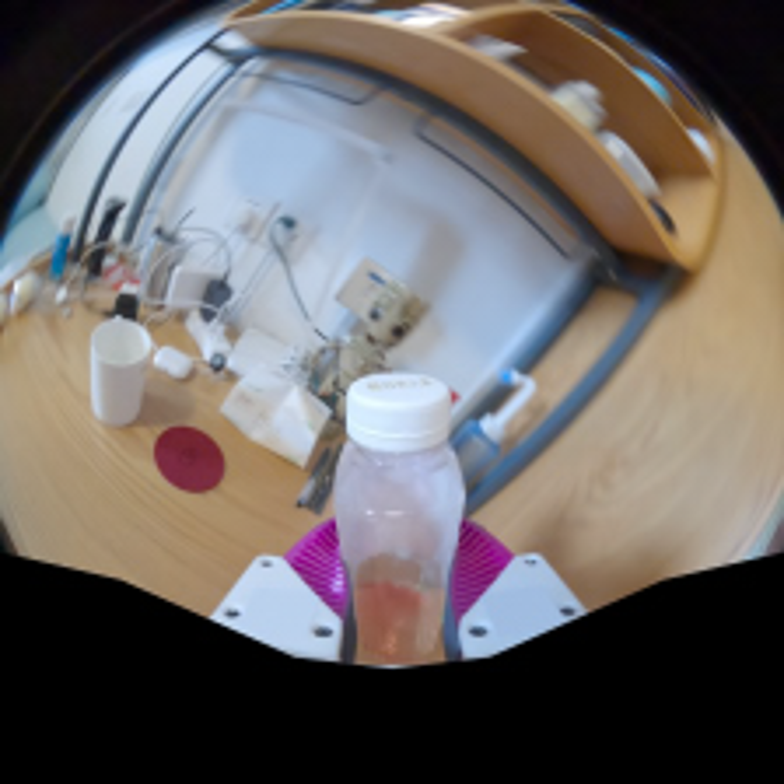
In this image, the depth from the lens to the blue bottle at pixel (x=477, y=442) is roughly 16 in.
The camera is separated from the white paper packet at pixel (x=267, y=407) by 14 in.
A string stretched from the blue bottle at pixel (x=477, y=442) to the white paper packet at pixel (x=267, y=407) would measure 11 in.
